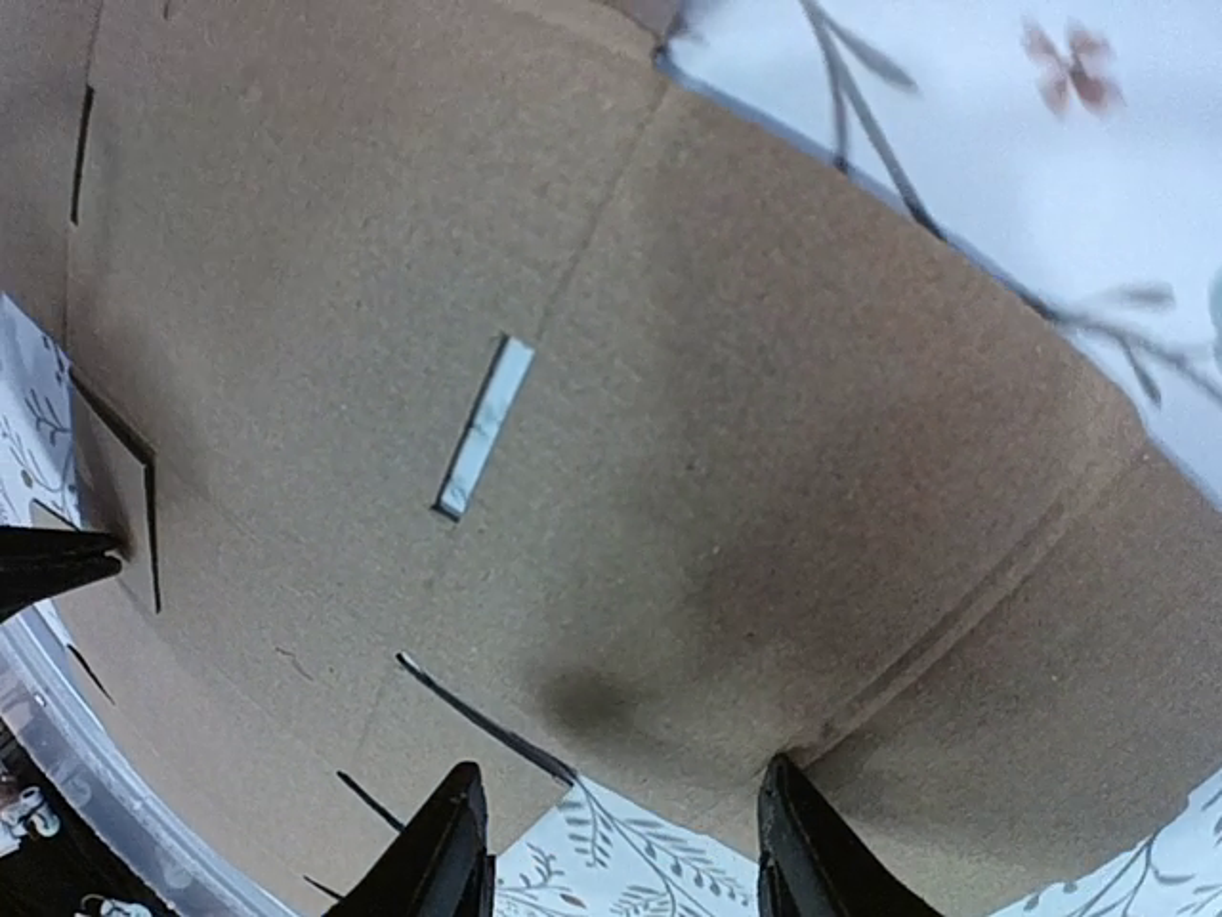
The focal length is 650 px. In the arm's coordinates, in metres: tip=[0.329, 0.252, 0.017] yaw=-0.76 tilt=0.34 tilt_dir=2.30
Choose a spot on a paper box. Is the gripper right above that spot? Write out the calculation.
Paper box: at (669, 383)
Where the gripper would land: (638, 751)
Offset right in the picture ≈ 0.004 m
Offset up in the picture ≈ 0.064 m
Picture right, in the arm's axes = (cos(yaw), sin(yaw)) = (cos(-0.76), sin(-0.76)) = (0.725, -0.689)
Picture up, in the arm's axes = (-sin(yaw), cos(yaw)) = (0.689, 0.725)
Move = offset right · picture right + offset up · picture up = 0.004 · (0.725, -0.689) + 0.064 · (0.689, 0.725) = (0.047, 0.044) m
New position = tip + move = (0.329, 0.252) + (0.047, 0.044) = (0.376, 0.296) m
Length of the move = √(0.047² + 0.044²) = 0.064 m
Lined up (within 0.02 m)? 0.064 ≥ 0.02, so no
